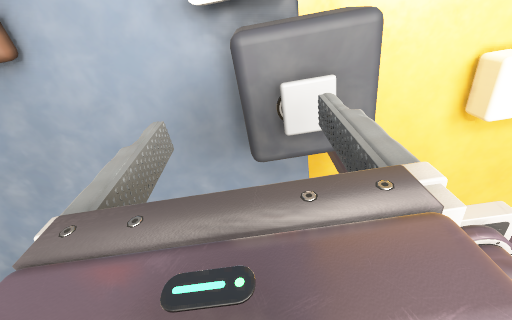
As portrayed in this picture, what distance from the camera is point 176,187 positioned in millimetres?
458

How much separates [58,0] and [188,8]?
0.158 meters

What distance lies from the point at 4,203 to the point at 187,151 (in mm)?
368

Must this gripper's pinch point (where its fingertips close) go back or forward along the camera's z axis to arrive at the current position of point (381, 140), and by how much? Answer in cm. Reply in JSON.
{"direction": "back", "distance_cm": 7.5}

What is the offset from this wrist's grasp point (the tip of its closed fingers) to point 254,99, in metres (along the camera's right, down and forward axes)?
(0.008, -0.041, 0.098)

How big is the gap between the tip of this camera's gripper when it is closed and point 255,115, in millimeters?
111

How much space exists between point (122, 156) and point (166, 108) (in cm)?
26.3

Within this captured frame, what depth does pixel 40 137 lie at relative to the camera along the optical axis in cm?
39.9

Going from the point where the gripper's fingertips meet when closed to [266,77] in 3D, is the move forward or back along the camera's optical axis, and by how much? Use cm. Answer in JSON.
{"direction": "forward", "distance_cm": 8.6}

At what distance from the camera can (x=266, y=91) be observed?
0.277 meters

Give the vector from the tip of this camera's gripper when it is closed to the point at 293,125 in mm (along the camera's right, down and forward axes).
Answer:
(53, -12, 102)

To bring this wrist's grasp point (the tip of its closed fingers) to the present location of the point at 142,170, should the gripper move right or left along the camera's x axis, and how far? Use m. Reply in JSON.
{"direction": "left", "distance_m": 0.054}

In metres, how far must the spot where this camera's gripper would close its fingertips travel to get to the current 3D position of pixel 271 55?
0.113

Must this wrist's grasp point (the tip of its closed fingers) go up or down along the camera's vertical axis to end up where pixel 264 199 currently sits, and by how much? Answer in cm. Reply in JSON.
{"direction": "down", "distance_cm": 3.8}

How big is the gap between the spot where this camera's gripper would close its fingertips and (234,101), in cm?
20.6

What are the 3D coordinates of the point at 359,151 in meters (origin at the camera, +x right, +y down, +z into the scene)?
(0.046, -0.004, 0.111)

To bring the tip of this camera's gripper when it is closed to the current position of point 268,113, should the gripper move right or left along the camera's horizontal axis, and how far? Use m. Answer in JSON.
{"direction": "right", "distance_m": 0.024}

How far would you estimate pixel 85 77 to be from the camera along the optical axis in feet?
1.163

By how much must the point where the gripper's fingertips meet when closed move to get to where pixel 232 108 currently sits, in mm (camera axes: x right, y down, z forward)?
(-26, -52, 201)

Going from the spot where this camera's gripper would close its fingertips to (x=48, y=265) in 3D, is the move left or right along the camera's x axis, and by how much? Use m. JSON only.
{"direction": "left", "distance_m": 0.043}
